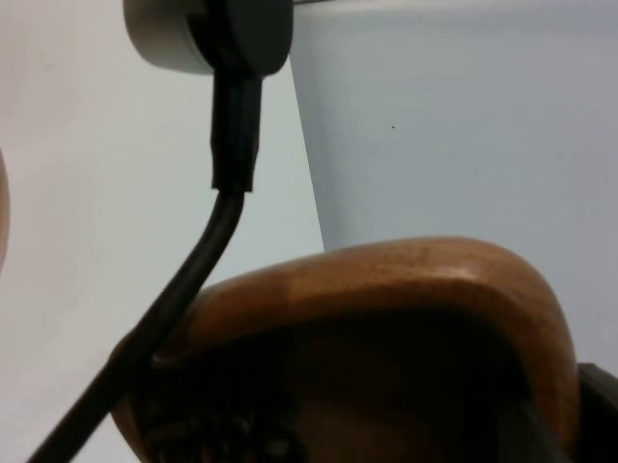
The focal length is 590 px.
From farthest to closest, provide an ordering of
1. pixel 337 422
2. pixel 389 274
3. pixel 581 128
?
pixel 581 128 → pixel 337 422 → pixel 389 274

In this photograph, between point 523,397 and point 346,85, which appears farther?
point 346,85

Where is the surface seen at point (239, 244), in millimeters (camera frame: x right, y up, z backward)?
(-57, 3, -494)

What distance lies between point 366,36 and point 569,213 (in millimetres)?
221

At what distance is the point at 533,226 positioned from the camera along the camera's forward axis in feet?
1.63

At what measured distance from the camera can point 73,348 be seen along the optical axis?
0.37 meters

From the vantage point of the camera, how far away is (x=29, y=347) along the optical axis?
34.4cm

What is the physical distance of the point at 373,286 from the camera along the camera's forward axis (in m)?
0.10

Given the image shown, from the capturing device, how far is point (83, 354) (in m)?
0.38

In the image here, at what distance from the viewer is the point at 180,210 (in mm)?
431

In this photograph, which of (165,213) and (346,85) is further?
(346,85)

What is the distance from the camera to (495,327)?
95 mm

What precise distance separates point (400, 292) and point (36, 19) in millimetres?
310

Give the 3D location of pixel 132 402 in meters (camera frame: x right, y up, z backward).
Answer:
(-0.033, -0.030, -0.113)

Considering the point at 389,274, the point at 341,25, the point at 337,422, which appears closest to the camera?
the point at 389,274

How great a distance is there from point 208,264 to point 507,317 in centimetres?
5.3

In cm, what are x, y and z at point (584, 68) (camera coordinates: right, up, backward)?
(19.6, 12.7, -42.0)

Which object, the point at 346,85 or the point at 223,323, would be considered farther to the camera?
the point at 346,85

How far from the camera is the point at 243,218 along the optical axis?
495 millimetres

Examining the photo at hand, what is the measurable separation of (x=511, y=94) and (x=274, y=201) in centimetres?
21.4

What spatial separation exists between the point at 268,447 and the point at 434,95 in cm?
42.3

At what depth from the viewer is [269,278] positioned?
10.2cm

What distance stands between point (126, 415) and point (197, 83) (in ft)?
1.17
